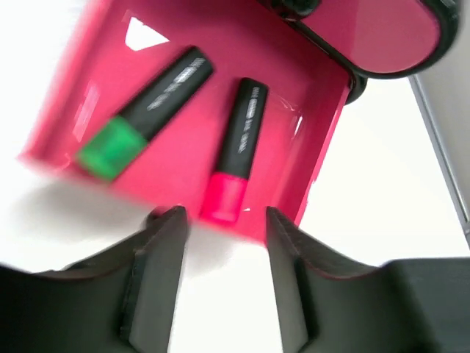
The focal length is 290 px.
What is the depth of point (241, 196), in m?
0.208
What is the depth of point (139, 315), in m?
0.079
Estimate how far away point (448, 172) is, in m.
0.459
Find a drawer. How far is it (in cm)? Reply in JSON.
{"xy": [183, 44], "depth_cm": 19.5}
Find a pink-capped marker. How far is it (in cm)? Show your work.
Location: (236, 151)
Edge pixels: (216, 223), (257, 82)
Span in the image = sqrt((257 - 216)^2 + (223 - 82)^2) = 147 px
Physical span ≈ 10.7 cm
Distance from the camera = focal length * physical span / span in the image = 290 * 10.7 / 147 = 21.1 cm
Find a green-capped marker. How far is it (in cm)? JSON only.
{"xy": [147, 112], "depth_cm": 17.9}
